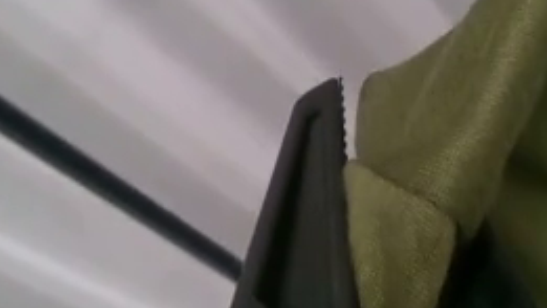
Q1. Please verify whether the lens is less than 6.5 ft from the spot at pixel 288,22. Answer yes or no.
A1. Yes.

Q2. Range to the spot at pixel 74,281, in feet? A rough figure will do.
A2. Approximately 4 ft.

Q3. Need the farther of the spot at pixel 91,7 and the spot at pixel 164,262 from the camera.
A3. The spot at pixel 164,262.

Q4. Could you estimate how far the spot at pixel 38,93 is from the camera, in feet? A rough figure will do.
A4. Approximately 4 ft.

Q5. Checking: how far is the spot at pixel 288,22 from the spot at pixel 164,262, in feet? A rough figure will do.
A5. Approximately 2 ft.

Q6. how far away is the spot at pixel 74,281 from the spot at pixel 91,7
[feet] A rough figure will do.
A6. Approximately 2 ft.

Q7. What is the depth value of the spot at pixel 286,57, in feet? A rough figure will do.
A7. Approximately 4 ft.

